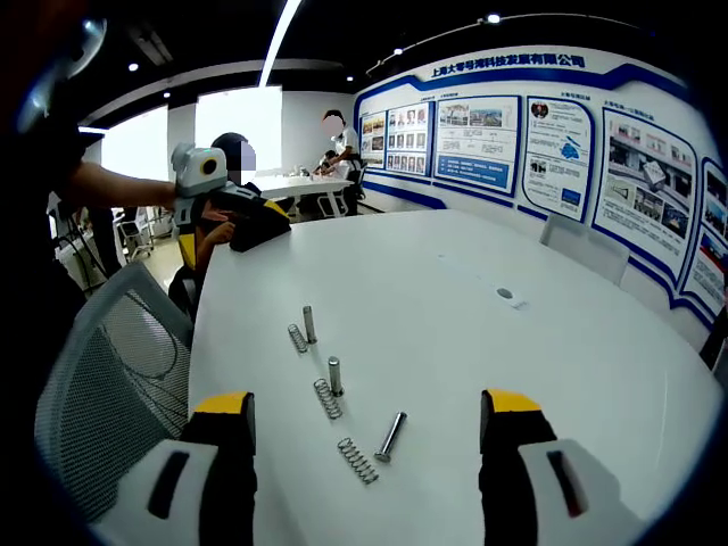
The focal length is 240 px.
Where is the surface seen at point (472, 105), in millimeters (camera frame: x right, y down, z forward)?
(1119, -1890, 1878)

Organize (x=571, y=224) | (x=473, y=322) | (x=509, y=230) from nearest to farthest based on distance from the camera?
(x=473, y=322) → (x=571, y=224) → (x=509, y=230)

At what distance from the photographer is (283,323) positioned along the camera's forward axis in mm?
365

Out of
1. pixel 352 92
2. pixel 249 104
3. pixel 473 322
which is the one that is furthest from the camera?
pixel 352 92

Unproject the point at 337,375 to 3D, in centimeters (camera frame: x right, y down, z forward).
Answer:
(-3.3, 10.0, 23.8)

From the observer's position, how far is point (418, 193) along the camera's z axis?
10.329ft

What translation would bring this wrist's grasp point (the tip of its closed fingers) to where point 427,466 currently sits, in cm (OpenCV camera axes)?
(5.3, 11.7, 5.0)

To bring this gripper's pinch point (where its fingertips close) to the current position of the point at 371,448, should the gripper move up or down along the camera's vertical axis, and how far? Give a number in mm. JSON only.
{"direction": "down", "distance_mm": 104}

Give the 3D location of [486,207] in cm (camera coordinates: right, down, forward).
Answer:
(124.1, -77.6, 222.6)

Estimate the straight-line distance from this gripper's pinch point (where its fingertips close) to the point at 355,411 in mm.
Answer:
139

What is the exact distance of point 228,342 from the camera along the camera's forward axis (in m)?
0.313

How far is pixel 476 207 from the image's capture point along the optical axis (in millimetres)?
2346

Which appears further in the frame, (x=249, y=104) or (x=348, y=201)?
(x=249, y=104)

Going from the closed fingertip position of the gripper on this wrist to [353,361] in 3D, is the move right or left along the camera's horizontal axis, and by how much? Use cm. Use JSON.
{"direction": "left", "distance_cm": 2.4}

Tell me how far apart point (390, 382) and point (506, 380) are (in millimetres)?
160

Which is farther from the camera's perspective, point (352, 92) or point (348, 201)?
point (352, 92)

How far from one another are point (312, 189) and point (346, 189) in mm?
546

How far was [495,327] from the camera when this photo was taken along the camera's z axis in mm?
366

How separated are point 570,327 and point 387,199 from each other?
3.780 meters

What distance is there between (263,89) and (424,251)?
466.5cm

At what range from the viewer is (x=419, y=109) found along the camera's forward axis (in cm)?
257.9

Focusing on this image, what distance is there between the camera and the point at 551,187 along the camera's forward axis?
1.491 metres

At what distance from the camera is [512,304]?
0.429 meters

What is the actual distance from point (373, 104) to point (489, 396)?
4584 millimetres

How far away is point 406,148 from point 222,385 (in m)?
3.567

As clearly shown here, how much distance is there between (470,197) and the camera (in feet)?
7.786

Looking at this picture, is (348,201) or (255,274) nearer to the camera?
(255,274)
